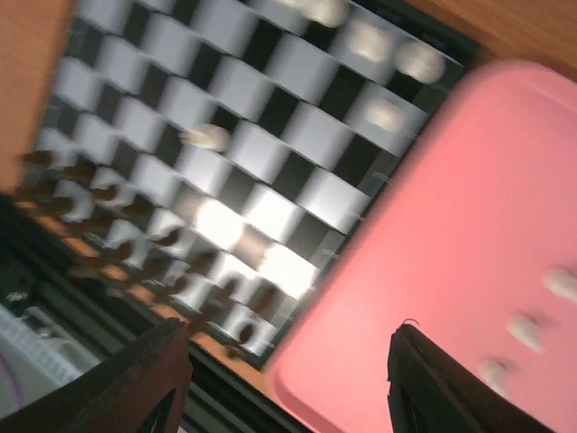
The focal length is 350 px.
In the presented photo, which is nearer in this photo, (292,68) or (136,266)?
(292,68)

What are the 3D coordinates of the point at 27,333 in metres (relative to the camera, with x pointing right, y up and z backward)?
(-0.285, -0.128, -0.381)

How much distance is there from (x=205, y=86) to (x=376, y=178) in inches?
5.37

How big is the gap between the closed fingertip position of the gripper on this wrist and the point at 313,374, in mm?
225

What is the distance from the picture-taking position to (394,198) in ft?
0.782

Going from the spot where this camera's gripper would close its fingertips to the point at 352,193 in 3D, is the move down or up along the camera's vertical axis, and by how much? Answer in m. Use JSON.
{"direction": "up", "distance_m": 0.049}

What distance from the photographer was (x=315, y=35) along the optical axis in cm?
22.3

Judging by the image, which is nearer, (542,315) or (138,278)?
(542,315)

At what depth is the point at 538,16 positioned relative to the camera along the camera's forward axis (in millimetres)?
204

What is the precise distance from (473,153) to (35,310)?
438 mm

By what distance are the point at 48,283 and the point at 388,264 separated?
33.6 centimetres

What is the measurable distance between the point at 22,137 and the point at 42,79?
0.060 m

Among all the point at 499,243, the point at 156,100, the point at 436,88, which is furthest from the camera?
the point at 156,100

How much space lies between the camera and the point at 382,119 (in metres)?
0.222

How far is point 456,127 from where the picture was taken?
22.3cm

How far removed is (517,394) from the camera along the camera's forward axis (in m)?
0.253

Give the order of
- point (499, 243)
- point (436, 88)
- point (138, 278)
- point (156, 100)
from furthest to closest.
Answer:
point (138, 278), point (156, 100), point (499, 243), point (436, 88)

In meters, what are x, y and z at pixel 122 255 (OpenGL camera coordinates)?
(-0.138, -0.033, -0.290)

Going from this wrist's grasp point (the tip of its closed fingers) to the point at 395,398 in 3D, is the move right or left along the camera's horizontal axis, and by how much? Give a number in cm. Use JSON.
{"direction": "right", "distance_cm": 2.5}

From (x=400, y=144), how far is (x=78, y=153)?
10.10 inches

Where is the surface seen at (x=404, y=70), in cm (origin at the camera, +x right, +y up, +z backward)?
(7.0, 8.8, -21.4)

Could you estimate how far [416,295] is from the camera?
257 millimetres

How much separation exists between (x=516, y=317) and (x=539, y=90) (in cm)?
14.8

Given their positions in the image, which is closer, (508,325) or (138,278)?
(508,325)

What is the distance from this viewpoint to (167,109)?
0.860 feet

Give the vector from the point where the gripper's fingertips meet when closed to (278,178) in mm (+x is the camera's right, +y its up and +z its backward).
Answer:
(-9, 61, -156)

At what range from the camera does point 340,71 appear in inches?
8.83
